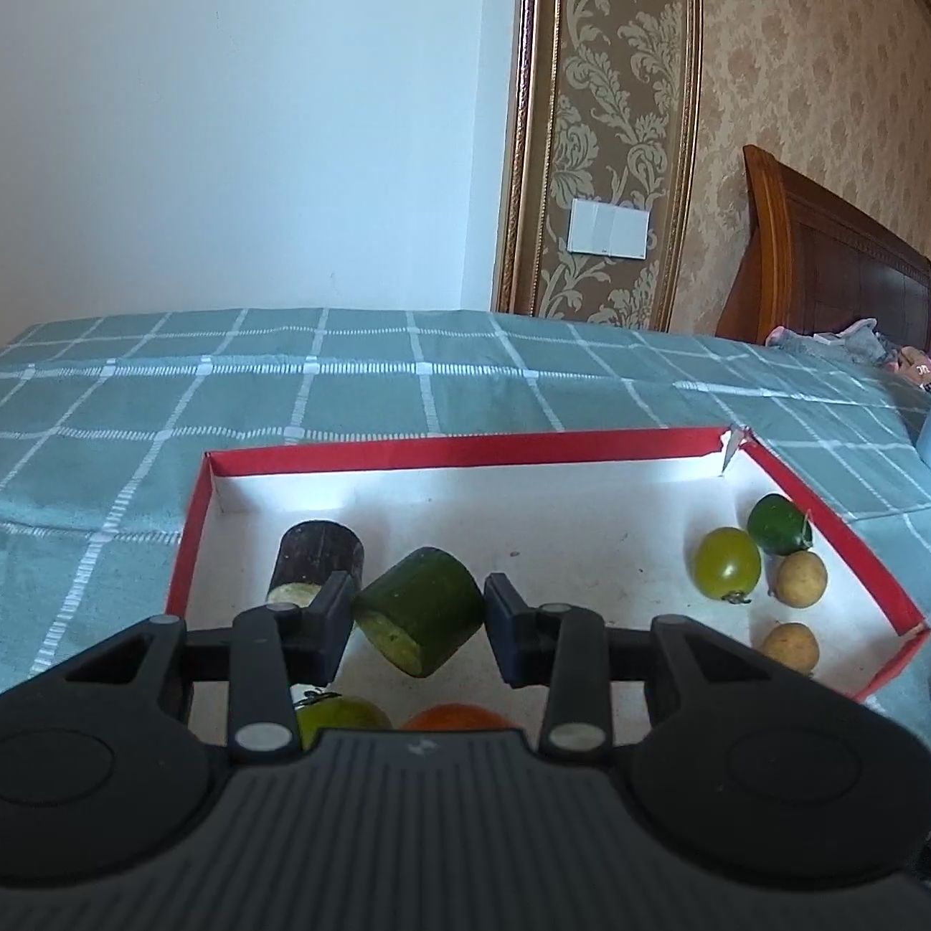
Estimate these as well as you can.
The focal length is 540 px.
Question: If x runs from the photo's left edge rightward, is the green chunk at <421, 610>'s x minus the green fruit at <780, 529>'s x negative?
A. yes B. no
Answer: A

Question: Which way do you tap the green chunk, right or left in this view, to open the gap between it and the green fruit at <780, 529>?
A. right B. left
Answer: B

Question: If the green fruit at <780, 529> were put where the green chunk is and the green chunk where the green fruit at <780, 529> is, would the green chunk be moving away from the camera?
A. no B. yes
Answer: B

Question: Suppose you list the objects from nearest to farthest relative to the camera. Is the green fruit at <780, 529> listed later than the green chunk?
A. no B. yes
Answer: B

